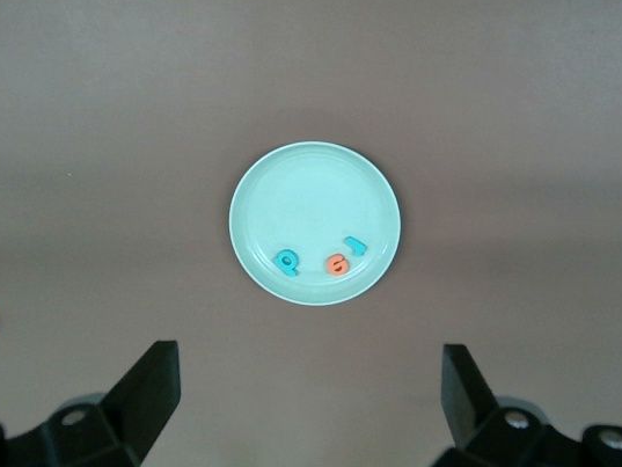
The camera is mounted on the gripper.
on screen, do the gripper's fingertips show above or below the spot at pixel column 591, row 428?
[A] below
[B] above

[B]

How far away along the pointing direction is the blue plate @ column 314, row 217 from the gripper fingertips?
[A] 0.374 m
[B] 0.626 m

[A]

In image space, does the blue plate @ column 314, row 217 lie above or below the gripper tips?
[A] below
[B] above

[B]

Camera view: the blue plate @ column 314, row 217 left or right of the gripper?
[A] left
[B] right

[A]

